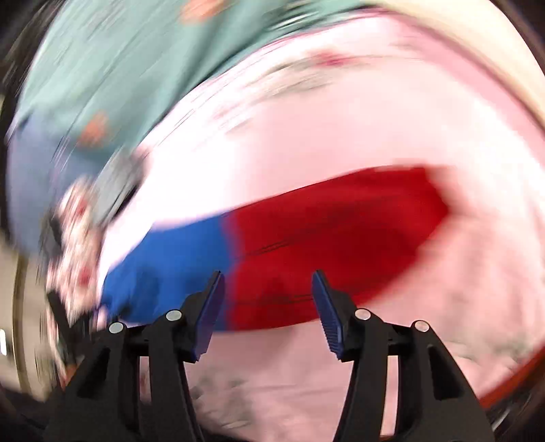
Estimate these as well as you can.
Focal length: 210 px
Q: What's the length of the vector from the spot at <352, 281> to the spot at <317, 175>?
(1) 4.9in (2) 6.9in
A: (1) 4.9in
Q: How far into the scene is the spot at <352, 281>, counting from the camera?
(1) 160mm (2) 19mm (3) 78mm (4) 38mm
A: (1) 160mm
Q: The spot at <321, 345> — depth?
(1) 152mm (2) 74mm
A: (1) 152mm
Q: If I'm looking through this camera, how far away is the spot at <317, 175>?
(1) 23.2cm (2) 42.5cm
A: (1) 23.2cm
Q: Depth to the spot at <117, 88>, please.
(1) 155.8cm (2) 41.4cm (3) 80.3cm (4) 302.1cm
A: (2) 41.4cm
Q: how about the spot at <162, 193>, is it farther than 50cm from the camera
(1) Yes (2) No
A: (2) No
